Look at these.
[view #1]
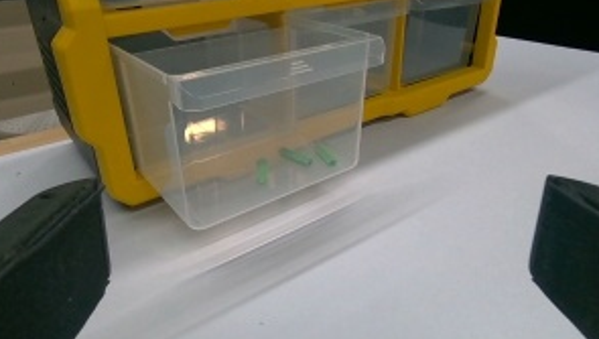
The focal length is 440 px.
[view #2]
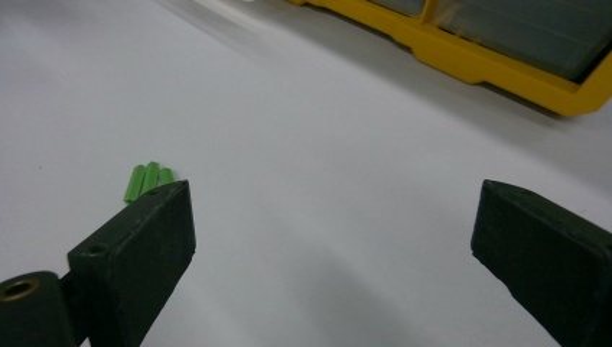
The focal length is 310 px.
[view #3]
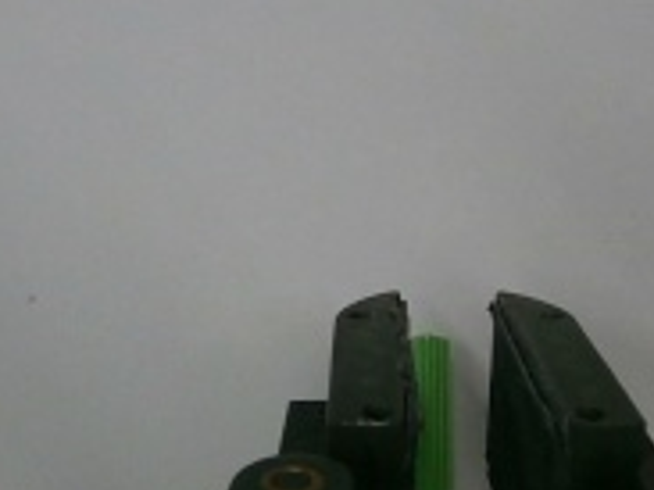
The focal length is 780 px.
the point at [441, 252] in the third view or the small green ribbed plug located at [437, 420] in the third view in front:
The small green ribbed plug located at [437, 420] in the third view.
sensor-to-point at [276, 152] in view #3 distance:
14.1 cm.
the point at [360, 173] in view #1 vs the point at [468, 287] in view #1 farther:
The point at [360, 173] in view #1.
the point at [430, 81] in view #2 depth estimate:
24.8 cm.
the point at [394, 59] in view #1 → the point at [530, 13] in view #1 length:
85.4 cm.
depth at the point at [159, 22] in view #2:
29.7 cm.
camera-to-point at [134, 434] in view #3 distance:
12.2 cm.
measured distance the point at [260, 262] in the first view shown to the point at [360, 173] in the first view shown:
11.6 cm.
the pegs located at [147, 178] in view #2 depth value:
17.5 cm.
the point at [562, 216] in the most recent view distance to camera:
12.8 cm.
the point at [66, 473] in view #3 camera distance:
12.1 cm.
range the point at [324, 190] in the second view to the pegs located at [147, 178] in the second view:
9.9 cm.
